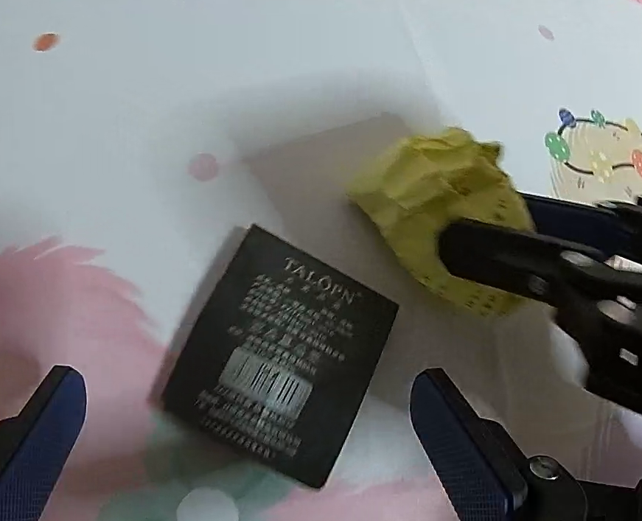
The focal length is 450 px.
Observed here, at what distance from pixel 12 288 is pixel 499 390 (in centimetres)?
21.8

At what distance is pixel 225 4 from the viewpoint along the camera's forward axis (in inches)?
8.78

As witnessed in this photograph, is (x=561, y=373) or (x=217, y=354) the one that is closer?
(x=217, y=354)

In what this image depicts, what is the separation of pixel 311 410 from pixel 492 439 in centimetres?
8.7

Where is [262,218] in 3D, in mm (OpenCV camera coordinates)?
(-24, -18, 190)

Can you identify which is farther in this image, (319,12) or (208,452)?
(319,12)

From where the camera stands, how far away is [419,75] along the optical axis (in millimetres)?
229

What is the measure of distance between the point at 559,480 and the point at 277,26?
0.776 feet

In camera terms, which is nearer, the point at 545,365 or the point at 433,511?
the point at 433,511

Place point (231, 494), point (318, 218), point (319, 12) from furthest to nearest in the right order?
point (319, 12) > point (318, 218) > point (231, 494)

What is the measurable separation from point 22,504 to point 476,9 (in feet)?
1.08

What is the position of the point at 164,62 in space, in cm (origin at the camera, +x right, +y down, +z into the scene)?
(-7.6, -10.1, 20.5)

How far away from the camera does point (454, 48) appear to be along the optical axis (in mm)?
241

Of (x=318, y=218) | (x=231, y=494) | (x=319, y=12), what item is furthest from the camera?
(x=319, y=12)

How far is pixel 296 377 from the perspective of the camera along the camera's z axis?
165 mm

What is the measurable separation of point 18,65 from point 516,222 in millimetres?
252

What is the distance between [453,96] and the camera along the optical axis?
22.9 cm

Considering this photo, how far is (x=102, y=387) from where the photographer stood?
6.25 inches

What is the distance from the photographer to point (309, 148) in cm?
20.4

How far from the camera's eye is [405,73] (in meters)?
0.23

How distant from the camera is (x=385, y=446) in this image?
17.3 centimetres

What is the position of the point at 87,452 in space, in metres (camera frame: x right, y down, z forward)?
(-0.089, 0.077, 0.150)

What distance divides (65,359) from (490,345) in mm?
181
